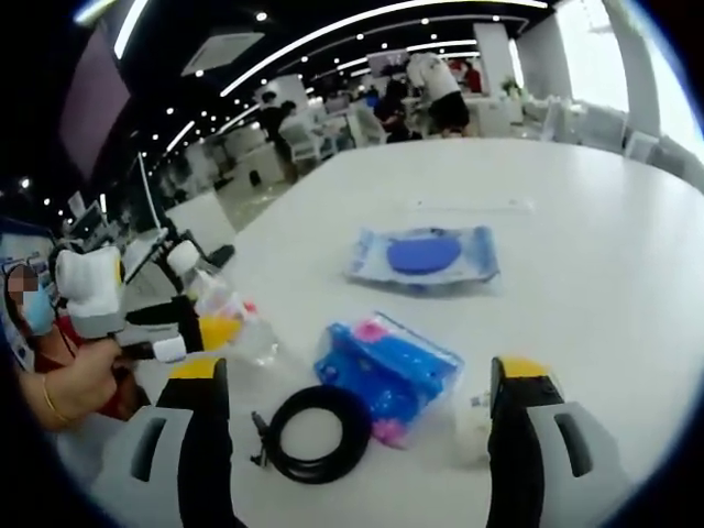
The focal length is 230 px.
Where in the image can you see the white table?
[594,253]

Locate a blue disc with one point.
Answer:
[424, 256]

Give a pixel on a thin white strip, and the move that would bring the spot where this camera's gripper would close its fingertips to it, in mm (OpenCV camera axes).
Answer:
(468, 204), offset (205, -163, 281)

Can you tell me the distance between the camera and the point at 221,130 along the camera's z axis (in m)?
4.095

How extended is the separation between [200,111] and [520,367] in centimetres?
595.8

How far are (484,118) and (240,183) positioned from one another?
15.884 ft

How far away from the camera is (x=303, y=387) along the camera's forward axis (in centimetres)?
22.3

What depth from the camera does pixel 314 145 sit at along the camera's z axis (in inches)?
100.86

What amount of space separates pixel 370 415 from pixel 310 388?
7.1cm

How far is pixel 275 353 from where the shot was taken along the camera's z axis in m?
0.268

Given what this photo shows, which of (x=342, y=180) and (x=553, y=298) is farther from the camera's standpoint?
(x=342, y=180)

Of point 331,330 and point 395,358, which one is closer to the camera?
point 395,358

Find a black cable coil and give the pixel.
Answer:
[319,431]

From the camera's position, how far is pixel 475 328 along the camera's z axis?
8.69 inches

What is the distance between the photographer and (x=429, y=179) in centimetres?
53.5

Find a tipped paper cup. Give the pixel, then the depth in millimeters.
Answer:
(475, 424), 145 millimeters

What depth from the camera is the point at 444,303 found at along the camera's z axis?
0.852 ft

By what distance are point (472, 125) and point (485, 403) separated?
10.052ft

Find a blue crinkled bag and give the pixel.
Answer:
[385,374]

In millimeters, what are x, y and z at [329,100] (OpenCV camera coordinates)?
(-400, -2335, 2837)

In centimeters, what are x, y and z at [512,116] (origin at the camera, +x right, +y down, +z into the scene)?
(186.7, -172.9, 194.3)

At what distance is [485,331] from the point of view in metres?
0.213

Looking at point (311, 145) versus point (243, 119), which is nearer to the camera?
point (311, 145)
